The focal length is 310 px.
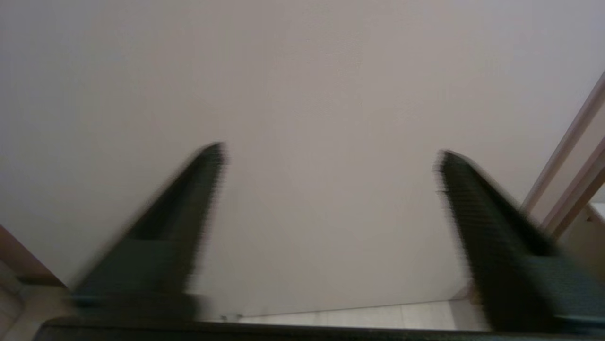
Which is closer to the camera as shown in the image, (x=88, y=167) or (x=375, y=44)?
(x=375, y=44)

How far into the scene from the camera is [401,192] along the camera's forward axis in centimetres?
54.3

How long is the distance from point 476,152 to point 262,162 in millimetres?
343

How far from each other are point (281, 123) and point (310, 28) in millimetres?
135

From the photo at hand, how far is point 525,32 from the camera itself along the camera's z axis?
0.37 meters

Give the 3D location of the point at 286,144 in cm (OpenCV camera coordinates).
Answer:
(-2.4, -4.0, 46.1)

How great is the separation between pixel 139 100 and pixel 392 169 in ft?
1.28

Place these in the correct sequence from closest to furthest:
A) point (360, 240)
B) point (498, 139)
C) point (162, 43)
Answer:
point (162, 43), point (498, 139), point (360, 240)

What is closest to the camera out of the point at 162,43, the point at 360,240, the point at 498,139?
the point at 162,43

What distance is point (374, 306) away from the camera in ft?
2.67

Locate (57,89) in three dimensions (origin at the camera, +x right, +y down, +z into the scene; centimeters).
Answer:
(-31.4, -10.4, 38.8)

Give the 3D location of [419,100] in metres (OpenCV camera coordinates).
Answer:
(0.163, -0.097, 0.423)

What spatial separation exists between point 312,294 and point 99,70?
640 mm

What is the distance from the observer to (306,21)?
0.35m

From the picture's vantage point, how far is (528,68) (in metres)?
0.40

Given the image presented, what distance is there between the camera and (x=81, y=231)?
1.860 feet

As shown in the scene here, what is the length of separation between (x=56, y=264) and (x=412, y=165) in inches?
29.10

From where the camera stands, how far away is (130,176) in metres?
0.49

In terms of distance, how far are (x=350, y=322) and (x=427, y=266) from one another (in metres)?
0.25

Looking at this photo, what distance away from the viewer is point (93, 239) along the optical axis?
0.58m

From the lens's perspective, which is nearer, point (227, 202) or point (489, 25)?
point (489, 25)

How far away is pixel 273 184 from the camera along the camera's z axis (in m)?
0.51
